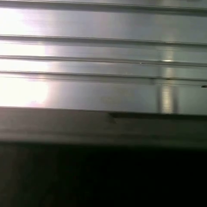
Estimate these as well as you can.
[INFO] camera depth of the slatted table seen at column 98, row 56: 0.197 metres
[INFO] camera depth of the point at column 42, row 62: 0.199 metres
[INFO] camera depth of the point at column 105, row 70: 0.199 metres
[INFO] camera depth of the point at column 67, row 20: 0.192 metres
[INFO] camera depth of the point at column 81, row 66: 0.199 metres
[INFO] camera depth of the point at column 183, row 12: 0.191 metres
